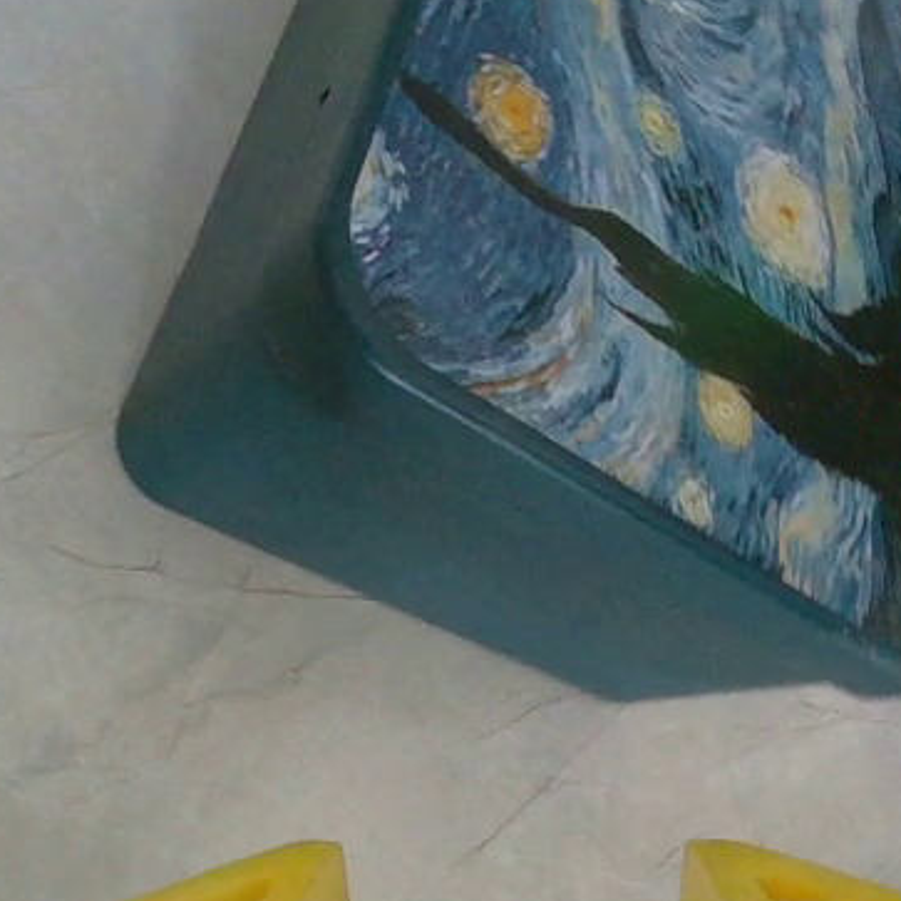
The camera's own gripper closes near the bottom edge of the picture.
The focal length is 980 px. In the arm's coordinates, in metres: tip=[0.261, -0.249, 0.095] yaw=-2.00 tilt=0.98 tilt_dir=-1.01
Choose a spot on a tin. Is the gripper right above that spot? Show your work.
Tin: pixel (696, 224)
Going straight down, the gripper lands at: (194, 874)
Offset right in the image: about 0.031 m
Offset up in the image: about 0.086 m
Image right, in the arm's axes = (cos(yaw), sin(yaw)) = (cos(-2.00), sin(-2.00)) = (-0.416, -0.909)
Image up, in the arm's axes = (-sin(yaw), cos(yaw)) = (0.909, -0.416)
Move = offset right * image right + offset up * image up = 0.031 * (-0.416, -0.909) + 0.086 * (0.909, -0.416) = (0.065, -0.064) m
Goal = tip + move = (0.261, -0.249) + (0.065, -0.064) = (0.326, -0.313) m
Distance to move = sqrt(0.065^2 + (-0.064)^2) = 0.091 m
Lined up (within 0.02 m)? 0.091 >= 0.02, so no
